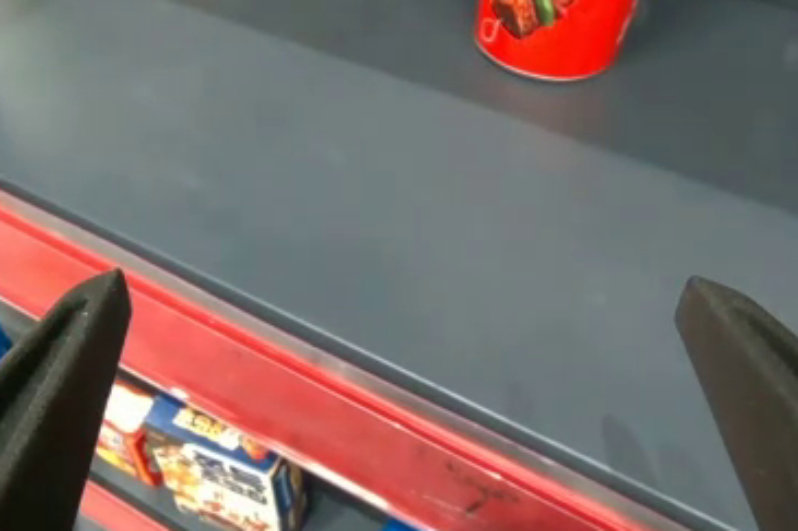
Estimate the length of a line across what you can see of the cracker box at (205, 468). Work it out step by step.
True size ≈ 13.3 cm
Edges: (147, 439), (299, 515)
Size in pixels = √((299 - 147)² + (515 - 439)²) = 170 px
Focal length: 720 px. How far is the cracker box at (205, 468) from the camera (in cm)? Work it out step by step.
Depth = focal length × true size / size in pixels = 720 × 13.3 / 170 = 56.3 cm
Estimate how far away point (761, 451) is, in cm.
9.8
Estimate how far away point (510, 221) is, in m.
0.297
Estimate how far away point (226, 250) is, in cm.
28.1
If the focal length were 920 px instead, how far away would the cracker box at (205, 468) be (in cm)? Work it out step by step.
Depth = focal length × true size / size in pixels = 920 × 13.3 / 170 = 72.0 cm
